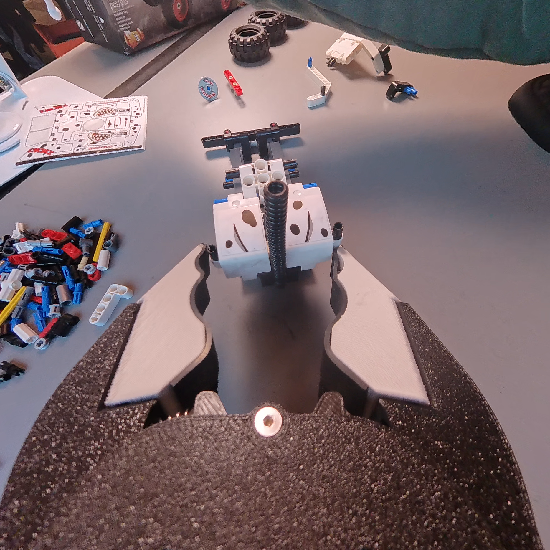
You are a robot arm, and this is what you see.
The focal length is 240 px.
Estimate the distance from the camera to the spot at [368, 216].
Looking through the camera, the spot at [368, 216] is about 20.5 centimetres away.
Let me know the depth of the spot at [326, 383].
The distance from the camera to the spot at [326, 383] is 8.1 centimetres.
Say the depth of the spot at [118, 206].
The spot at [118, 206] is at a depth of 22.4 centimetres.
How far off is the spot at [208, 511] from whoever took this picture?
The distance from the camera to the spot at [208, 511] is 4.1 centimetres.
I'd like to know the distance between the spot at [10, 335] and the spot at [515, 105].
The vector from the spot at [10, 335] to the spot at [515, 105] has a length of 50.0 centimetres.
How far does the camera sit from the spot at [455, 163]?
The depth of the spot at [455, 163] is 22.6 centimetres.
